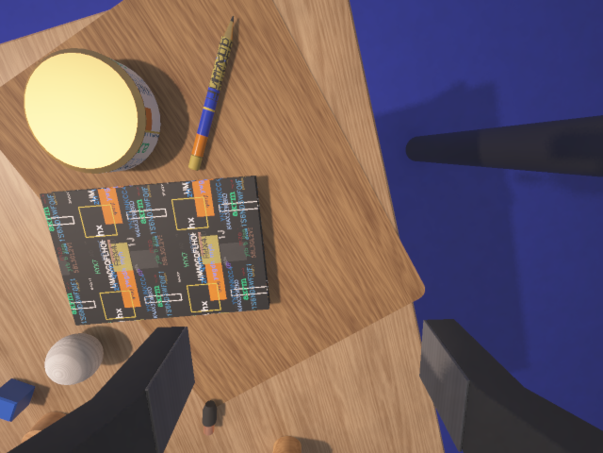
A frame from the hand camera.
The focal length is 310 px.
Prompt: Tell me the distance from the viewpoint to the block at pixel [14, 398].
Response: 11.5 in

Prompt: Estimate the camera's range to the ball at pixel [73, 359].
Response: 10.5 in

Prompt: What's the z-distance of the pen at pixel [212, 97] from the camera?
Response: 9.7 in

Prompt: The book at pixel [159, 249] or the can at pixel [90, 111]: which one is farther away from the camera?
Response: The book

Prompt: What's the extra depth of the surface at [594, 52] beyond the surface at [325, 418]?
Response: 30.4 in

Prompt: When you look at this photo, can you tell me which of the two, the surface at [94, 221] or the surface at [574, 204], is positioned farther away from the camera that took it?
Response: The surface at [574, 204]

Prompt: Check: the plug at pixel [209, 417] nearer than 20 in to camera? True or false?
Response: True

